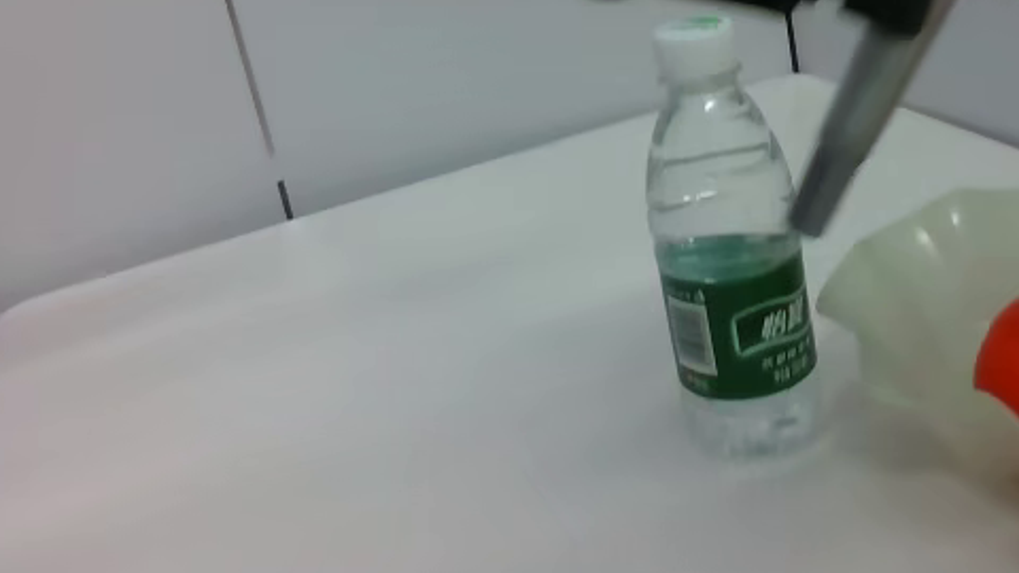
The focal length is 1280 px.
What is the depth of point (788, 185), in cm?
51.0
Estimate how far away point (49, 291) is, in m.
0.861
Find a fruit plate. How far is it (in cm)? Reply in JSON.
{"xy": [920, 289], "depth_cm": 57.3}
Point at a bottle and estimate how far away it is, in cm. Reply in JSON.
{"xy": [718, 187], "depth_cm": 49.5}
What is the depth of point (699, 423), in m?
0.532
